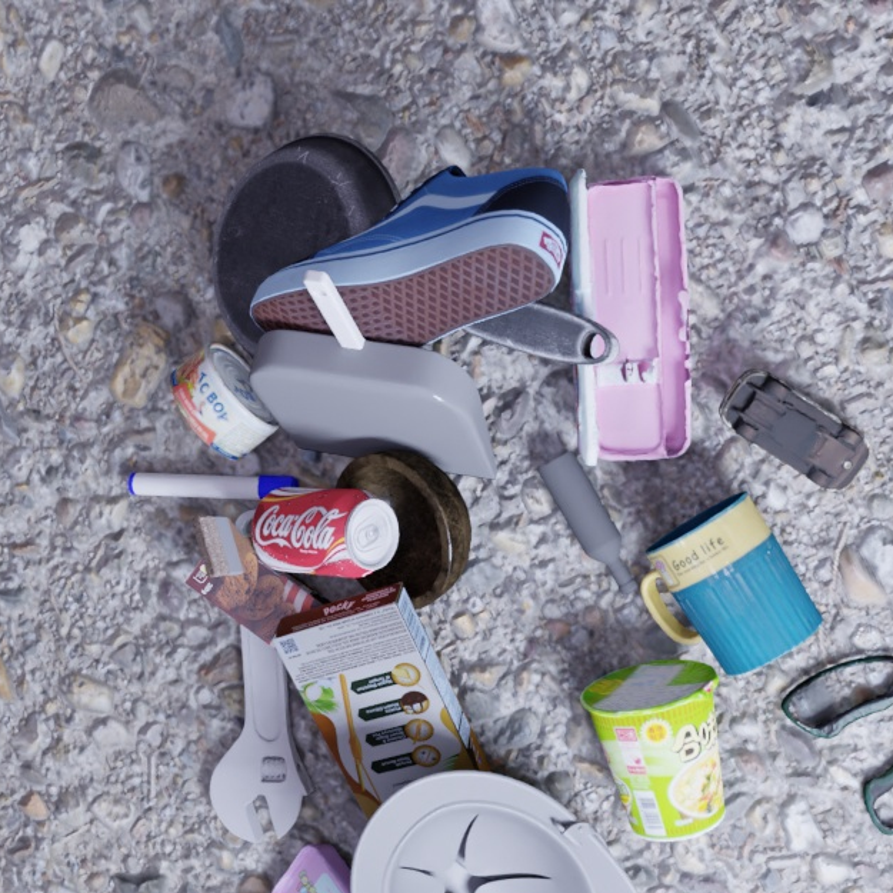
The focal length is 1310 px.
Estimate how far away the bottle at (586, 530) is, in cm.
97.1
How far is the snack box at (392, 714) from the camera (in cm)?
99.7
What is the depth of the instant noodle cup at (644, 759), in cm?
94.9
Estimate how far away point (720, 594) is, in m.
0.893
